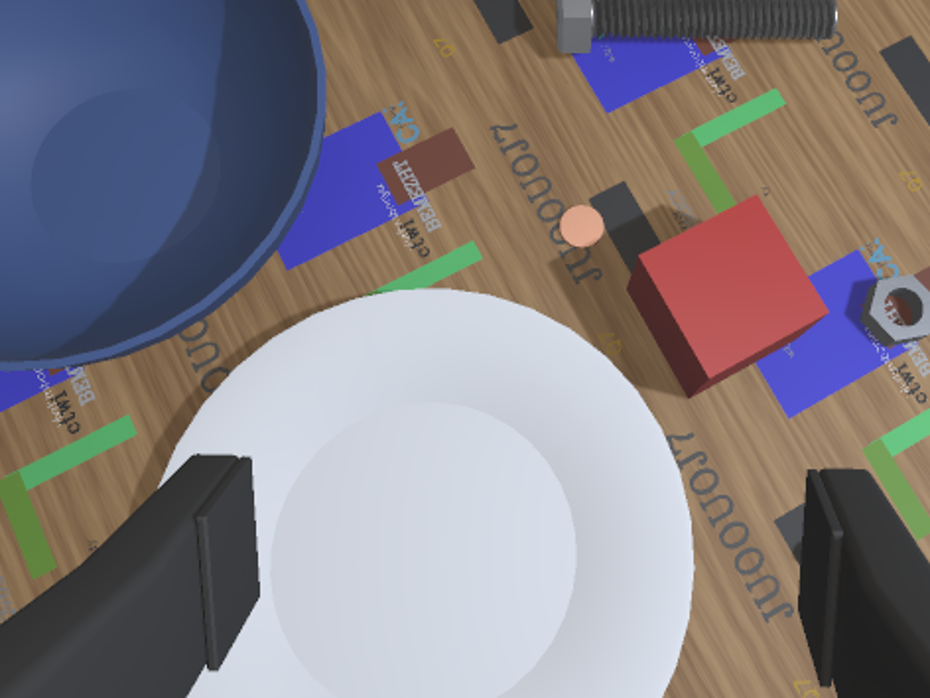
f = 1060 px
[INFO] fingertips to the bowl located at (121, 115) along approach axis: 31.4 cm
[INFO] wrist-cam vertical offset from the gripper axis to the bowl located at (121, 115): 1.5 cm up
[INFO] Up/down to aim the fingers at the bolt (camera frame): up
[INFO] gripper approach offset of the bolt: 33.8 cm
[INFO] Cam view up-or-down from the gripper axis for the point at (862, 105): up
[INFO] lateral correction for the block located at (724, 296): right
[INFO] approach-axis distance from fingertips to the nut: 29.3 cm
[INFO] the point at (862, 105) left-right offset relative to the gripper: 12.3 cm to the right
